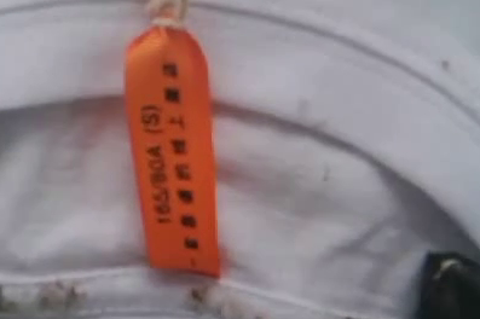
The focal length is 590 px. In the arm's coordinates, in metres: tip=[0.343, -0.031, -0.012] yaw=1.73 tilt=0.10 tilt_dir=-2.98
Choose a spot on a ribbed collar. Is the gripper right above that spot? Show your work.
Ribbed collar: pixel (191, 305)
Going straight down, the gripper lands at: (184, 296)
Error right in the picture ≈ 0.002 m
Error up in the picture ≈ -0.001 m
Picture right, in the arm's axes = (cos(yaw), sin(yaw)) = (cos(1.73), sin(1.73)) = (-0.159, 0.987)
Picture up, in the arm's axes = (-sin(yaw), cos(yaw)) = (-0.987, -0.159)
Move = error right · picture right + error up · picture up = 0.002 · (-0.159, 0.987) + (-0.001) · (-0.987, -0.159) = (0.001, 0.002) m
Target = tip + move = (0.343, -0.031) + (0.001, 0.002) = (0.344, -0.029) m
Distance to move = √(0.001² + 0.002²) = 0.002 m
Lined up (within 0.02 m)? 0.002 < 0.02, so yes
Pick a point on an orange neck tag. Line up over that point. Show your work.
Orange neck tag: pixel (175, 151)
Going straight down, the gripper lands at: (184, 296)
Error right in the picture ≈ -0.002 m
Error up in the picture ≈ 0.033 m
Picture right, in the arm's axes = (cos(yaw), sin(yaw)) = (cos(1.73), sin(1.73)) = (-0.159, 0.987)
Picture up, in the arm's axes = (-sin(yaw), cos(yaw)) = (-0.987, -0.159)
Move = error right · picture right + error up · picture up = -0.002 · (-0.159, 0.987) + 0.033 · (-0.987, -0.159) = (-0.032, -0.007) m
Target = tip + move = (0.343, -0.031) + (-0.032, -0.007) = (0.311, -0.038) m
Distance to move = √((-0.032)² + (-0.007)²) = 0.033 m
Lined up to begin with (within 0.02 m)? 0.033 ≥ 0.02, so no
